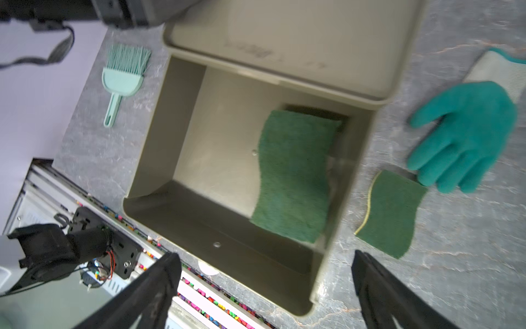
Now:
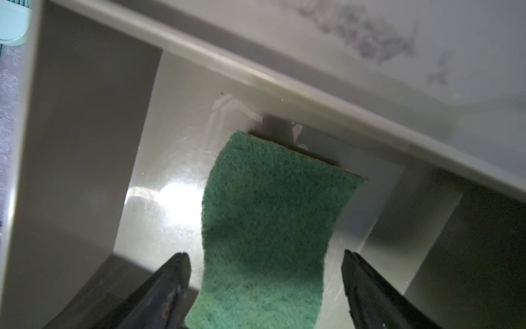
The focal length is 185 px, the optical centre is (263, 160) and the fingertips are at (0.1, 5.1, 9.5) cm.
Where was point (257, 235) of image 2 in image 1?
[285, 158]
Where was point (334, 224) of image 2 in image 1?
[325, 146]
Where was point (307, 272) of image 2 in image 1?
[316, 177]
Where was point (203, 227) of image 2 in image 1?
[258, 158]
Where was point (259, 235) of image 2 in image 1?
[286, 158]
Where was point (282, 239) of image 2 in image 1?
[299, 158]
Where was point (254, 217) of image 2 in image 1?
[283, 148]
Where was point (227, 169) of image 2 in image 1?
[269, 127]
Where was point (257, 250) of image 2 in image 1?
[287, 166]
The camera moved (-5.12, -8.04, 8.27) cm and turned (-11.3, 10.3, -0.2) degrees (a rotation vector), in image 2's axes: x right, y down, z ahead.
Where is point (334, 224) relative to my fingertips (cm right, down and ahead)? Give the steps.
Match in image 1: (325, 146)
Lens distortion: small
Without the rotation = (325, 146) rotated by (11.3, -10.3, 0.2) degrees = (291, 110)
Parallax in y = 110 - 224 = -114 px
Pixels from centre = 110 - 160 = -50 px
Depth = (focal length × move down - pixels from centre × move ahead) / parallax = (185 × (-8.04) - (-50) × 8.27) / (-114) = (-1487.4 - (-413.5)) / (-114) = -1073.9 / (-114) = 9.4 cm
Right of the camera ≈ 3.6 cm
Down from the camera ≈ 3.1 cm
Offset = (right, down, depth) - fingertips = (3.6, 3.1, 9.4) - (0.1, 5.1, 9.5) = (3.5, -2.0, -0.1) cm
Between the fingers? no
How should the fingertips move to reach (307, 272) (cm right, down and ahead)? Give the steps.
Match in image 1: (316, 177)
Lens distortion: small
Without the rotation = (316, 177) rotated by (11.3, -10.3, 0.2) degrees = (281, 140)
Parallax in y = 140 - 272 = -132 px
Pixels from centre = 140 - 160 = -20 px
Depth = (focal length × move down - pixels from centre × move ahead) / parallax = (185 × (-8.04) - (-20) × 8.27) / (-132) = (-1487.4 - (-165.4)) / (-132) = -1322 / (-132) = 10.0 cm
Right of the camera ≈ 2.4 cm
Down from the camera ≈ 5.6 cm
Offset = (right, down, depth) - fingertips = (2.4, 5.6, 10.0) - (0.1, 5.1, 9.5) = (2.3, 0.5, 0.5) cm
Between the fingers? maybe
